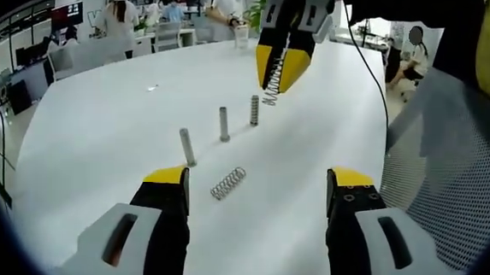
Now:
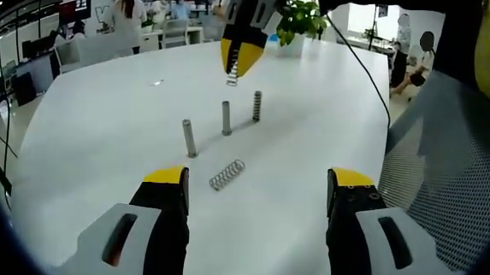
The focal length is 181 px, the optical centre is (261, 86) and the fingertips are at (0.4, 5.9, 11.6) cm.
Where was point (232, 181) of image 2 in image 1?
[233, 189]
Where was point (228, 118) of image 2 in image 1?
[226, 124]
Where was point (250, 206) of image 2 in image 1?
[253, 214]
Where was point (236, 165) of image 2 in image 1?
[237, 172]
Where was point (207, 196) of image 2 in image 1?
[209, 205]
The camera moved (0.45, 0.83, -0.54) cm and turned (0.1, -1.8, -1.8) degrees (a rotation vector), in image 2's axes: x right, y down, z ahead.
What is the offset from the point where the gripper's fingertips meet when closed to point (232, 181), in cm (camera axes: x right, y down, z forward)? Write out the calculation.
Match in image 1: (233, 189)
Lens distortion: too large to triangulate
Depth ~ 20.3 cm
Right of the camera ~ -3.6 cm
Down from the camera ~ 11.9 cm
From the fingertips = (right, down, depth) - fingertips = (-3.6, 11.9, 20.3) - (0.4, 5.9, 11.6) = (-4.0, 6.0, 8.7) cm
Would the fingertips close on that exact spot? no
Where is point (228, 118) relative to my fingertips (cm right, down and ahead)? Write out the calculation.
Match in image 1: (226, 124)
Lens distortion: small
With the camera's turn undone = (226, 124) rotated by (-0.1, 1.8, 1.8) degrees = (231, 123)
Disparity in y = 123 - 118 = 5 px, too small to triangulate
Depth ~ 28.5 cm
Right of the camera = (x - centre x) * depth / focal length = (228 - 261) * 28.5 / 181 = -5.2 cm
Down from the camera = (y - centre y) * depth / focal length = (118 - 86) * 28.5 / 181 = 5.0 cm
From the fingertips = (right, down, depth) - fingertips = (-5.2, 5.0, 28.5) - (0.4, 5.9, 11.6) = (-5.6, -0.9, 16.9) cm
Would the fingertips close on that exact spot? no
